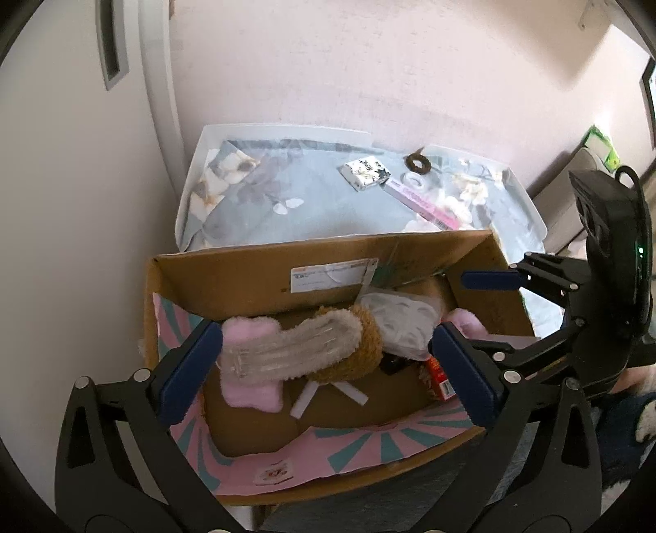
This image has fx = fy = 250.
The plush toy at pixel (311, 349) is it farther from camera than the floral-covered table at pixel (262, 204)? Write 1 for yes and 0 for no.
0
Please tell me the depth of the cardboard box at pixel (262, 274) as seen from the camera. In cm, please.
19.3 cm
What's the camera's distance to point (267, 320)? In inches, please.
9.1 in
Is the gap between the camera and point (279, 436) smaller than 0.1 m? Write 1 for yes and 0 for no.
0
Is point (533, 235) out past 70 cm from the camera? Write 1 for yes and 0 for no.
0
